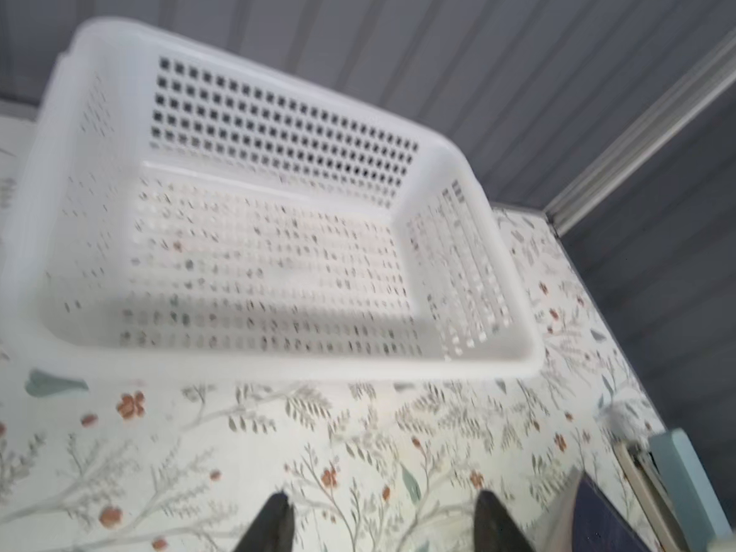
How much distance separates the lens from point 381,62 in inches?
17.54

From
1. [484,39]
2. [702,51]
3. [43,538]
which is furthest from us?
[702,51]

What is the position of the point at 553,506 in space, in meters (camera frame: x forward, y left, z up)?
(0.391, -0.172, -0.201)

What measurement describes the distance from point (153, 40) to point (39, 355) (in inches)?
9.46

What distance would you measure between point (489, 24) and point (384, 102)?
0.438 feet

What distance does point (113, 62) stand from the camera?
31.0cm

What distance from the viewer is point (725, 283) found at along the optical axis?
21.85 inches

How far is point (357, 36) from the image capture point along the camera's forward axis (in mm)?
416

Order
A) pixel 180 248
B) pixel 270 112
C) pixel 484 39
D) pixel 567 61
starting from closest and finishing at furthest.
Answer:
pixel 180 248 < pixel 270 112 < pixel 484 39 < pixel 567 61

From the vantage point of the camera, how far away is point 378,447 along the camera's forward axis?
0.344m

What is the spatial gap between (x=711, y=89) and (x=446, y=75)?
0.396 m

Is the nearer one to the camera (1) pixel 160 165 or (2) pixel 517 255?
(1) pixel 160 165

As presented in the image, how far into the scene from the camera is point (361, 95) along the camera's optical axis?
470 millimetres

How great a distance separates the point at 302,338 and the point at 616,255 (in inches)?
22.26

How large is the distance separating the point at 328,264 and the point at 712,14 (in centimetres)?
55.2

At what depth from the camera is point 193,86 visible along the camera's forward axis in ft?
1.150

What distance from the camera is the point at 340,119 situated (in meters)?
0.402

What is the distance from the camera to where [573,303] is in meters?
0.604

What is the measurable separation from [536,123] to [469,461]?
43.1 centimetres

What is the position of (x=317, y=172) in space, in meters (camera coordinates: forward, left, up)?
(0.430, 0.050, 0.098)

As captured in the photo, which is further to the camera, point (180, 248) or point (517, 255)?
point (517, 255)

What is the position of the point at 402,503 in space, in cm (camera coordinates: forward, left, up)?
(32.7, -2.7, -16.4)

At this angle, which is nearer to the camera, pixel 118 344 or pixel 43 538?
pixel 43 538
